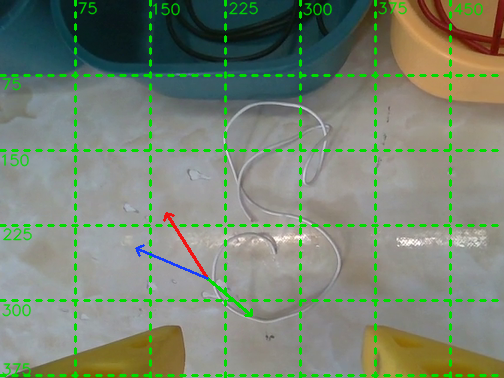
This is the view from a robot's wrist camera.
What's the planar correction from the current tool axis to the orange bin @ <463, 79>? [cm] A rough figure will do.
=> 9 to the right, 6 up
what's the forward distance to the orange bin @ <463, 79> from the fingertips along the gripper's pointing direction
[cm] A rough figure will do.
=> 10
